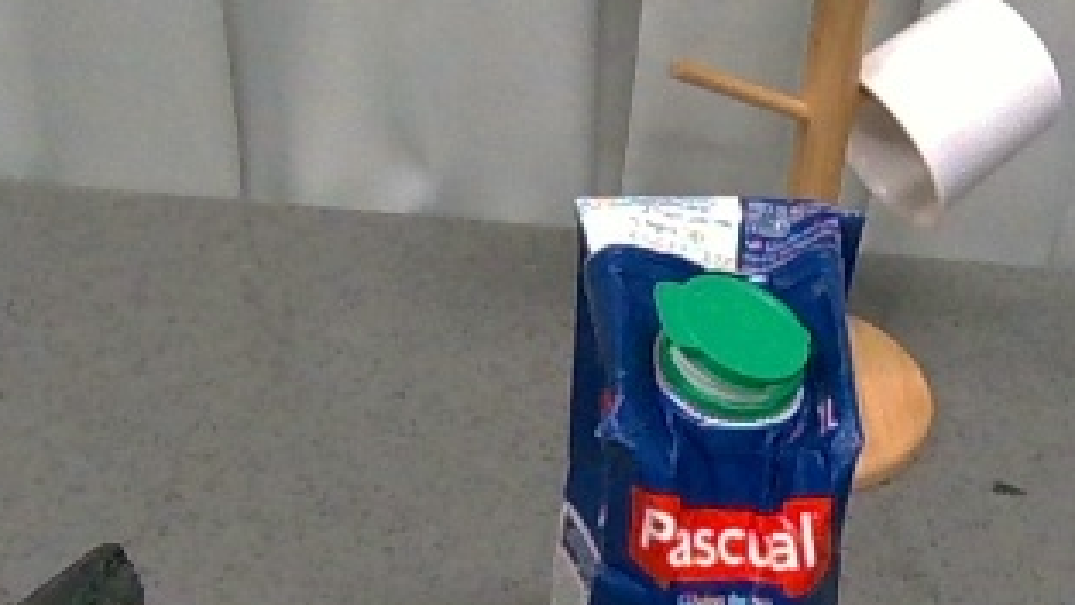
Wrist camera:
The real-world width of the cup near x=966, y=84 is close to 6.3 centimetres.
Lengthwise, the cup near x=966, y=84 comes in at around 8.9 centimetres.
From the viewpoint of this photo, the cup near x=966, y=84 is 51.0 centimetres away.
